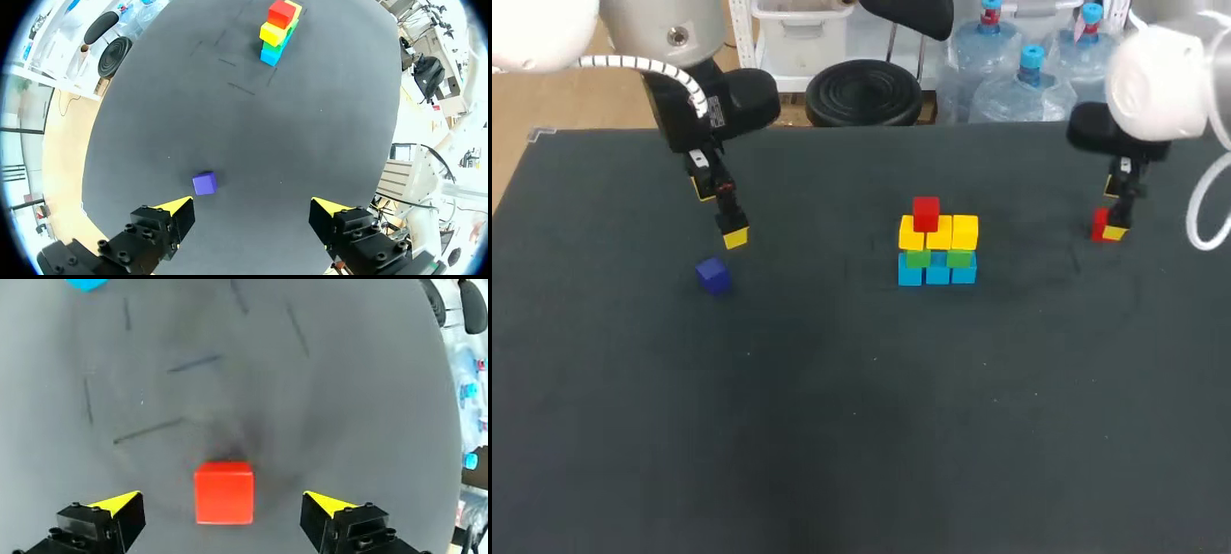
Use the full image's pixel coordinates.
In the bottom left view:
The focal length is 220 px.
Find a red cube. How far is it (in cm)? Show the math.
Position in the image: (225, 493)
Endpoints: (195, 492), (254, 492)
Span in the image = 254 - 195 = 59 px
Physical span: about 3.1 cm
Depth = focal length * physical span / span in the image = 220 * 3.1 / 59 = 11.6 cm
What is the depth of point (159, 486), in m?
0.14
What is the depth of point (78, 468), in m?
0.14
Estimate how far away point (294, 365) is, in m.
0.14
